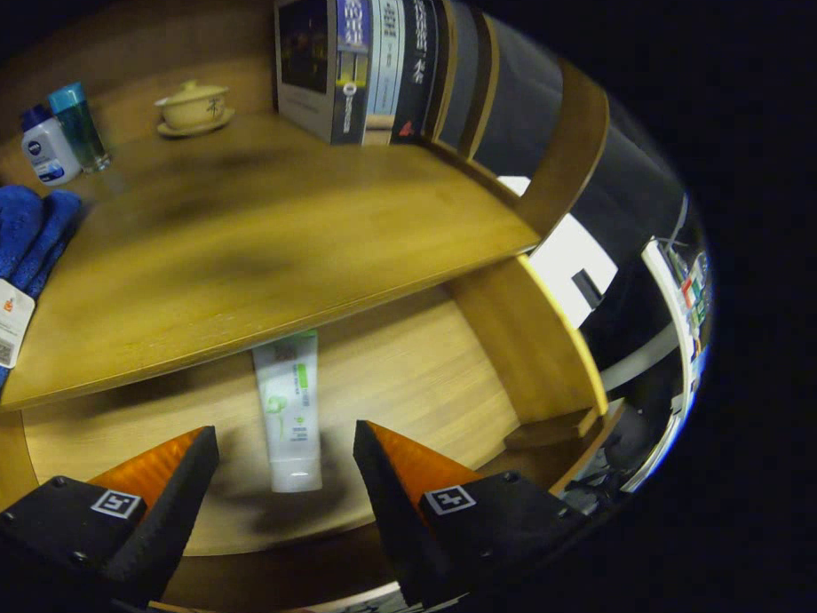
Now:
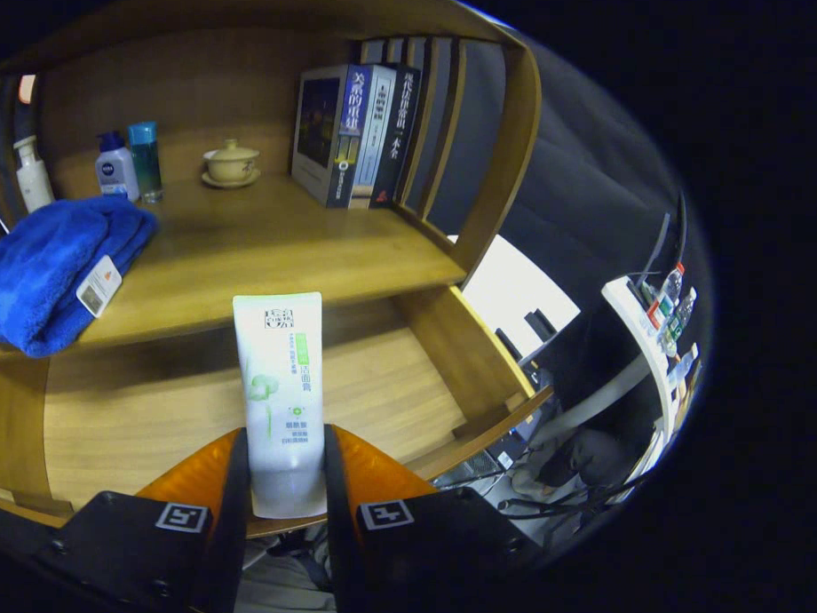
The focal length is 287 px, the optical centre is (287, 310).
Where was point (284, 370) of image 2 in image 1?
moved
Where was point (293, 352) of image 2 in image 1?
moved
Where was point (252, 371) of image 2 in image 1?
moved
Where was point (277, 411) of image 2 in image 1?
moved
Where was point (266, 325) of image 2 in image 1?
moved
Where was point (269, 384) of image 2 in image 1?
moved
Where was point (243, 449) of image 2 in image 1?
on the gripper
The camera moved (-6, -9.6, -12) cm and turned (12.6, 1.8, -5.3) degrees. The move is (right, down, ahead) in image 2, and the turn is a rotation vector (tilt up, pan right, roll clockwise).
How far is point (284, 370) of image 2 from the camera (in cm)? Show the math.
In image 1: it moved, so can't triangulate
Estimated depth: about 12.7 cm
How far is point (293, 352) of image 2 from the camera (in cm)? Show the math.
In image 1: it moved, so can't triangulate
Estimated depth: about 13.0 cm
